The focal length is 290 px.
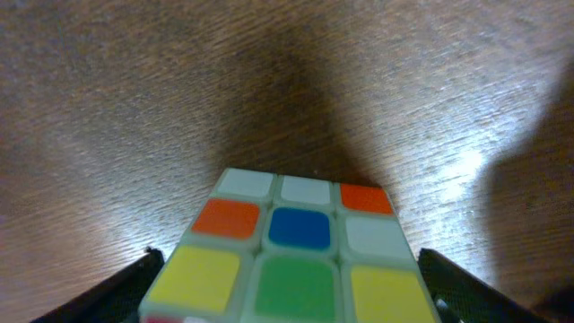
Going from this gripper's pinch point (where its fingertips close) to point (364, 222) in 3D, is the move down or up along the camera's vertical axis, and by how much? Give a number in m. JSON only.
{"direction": "up", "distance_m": 0.017}

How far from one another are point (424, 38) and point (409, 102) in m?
0.02

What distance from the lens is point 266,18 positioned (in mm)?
81

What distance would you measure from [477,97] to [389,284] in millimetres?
60

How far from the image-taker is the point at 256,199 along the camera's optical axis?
0.09m

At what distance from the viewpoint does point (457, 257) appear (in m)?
0.11

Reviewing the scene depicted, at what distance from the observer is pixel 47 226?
0.403 feet

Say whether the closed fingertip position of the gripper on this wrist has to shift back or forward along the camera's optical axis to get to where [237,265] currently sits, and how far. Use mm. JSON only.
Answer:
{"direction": "back", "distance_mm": 28}

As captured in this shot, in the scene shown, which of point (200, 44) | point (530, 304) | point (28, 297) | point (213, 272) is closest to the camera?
point (213, 272)

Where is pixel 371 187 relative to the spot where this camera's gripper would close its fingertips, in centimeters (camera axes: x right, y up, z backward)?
(3.0, 2.6, -0.6)

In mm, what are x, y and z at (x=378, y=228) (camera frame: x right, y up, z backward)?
(27, -19, -82)

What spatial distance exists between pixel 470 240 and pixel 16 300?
0.21 meters

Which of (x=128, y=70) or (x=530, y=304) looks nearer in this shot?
(x=128, y=70)

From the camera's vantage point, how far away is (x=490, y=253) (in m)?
0.11

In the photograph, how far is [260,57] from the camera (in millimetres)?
86

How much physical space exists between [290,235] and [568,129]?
89mm

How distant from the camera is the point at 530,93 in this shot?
8.3 centimetres

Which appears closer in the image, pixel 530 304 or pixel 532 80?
pixel 532 80

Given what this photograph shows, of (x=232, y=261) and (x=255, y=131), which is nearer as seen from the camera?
(x=232, y=261)

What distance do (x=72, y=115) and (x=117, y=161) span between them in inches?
0.84

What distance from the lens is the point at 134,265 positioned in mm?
79

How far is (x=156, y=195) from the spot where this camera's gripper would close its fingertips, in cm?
5.5

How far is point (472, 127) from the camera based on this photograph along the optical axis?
0.09 metres

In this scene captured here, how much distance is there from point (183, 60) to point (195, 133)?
0.02 m

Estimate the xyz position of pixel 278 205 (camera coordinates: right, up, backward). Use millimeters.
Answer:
(-2, -13, -87)

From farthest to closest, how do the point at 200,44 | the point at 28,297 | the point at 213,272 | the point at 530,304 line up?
the point at 28,297
the point at 530,304
the point at 200,44
the point at 213,272

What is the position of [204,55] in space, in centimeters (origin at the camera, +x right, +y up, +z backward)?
(-2.4, 3.2, -8.7)
